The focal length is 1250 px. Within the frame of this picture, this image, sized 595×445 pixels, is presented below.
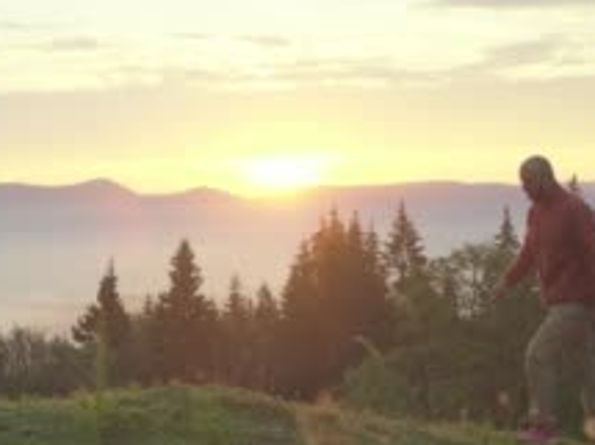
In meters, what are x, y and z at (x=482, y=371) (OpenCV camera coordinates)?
(9.23, 7.47, 63.36)

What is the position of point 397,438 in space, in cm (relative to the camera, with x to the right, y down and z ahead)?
(83, 181, 1058)

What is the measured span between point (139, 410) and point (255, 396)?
4.49ft

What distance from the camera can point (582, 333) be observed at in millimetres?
12121

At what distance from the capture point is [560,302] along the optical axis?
40.1ft

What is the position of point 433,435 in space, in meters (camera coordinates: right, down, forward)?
(1.17, 1.85, 11.01)

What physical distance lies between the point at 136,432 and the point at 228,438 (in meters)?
0.84

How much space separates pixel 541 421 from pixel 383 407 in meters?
2.61

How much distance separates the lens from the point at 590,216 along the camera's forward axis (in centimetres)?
1203

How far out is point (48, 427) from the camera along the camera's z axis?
35.1 feet

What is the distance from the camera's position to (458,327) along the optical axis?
64.5m

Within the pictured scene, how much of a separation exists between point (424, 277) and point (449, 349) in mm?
3944

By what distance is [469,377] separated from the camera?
207 ft

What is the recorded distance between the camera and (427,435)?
11.0 metres

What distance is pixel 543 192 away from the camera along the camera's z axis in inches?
477

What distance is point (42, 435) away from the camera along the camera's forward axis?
412 inches

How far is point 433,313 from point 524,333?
452cm
